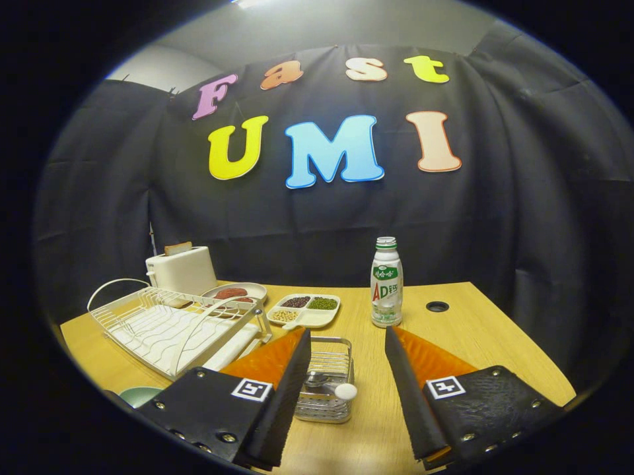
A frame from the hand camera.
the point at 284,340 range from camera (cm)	12.4
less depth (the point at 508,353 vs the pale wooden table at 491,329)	point at 508,353
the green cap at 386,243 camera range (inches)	14.2
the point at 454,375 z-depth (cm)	6.3
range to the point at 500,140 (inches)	19.8
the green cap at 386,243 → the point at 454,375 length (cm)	30.9
